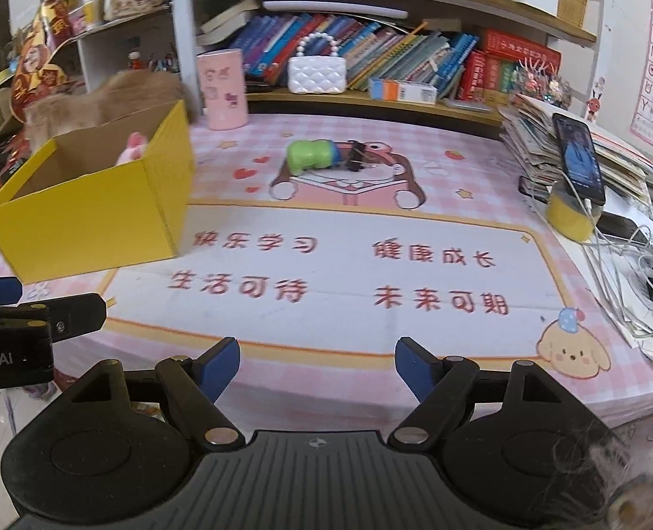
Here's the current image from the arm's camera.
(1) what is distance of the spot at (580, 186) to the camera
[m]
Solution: 0.340m
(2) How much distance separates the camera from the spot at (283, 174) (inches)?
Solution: 17.6in
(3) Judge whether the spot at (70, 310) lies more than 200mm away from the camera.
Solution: No
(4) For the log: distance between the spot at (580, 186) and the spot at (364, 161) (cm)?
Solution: 33.6cm
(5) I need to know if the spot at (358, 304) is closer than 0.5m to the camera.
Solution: Yes
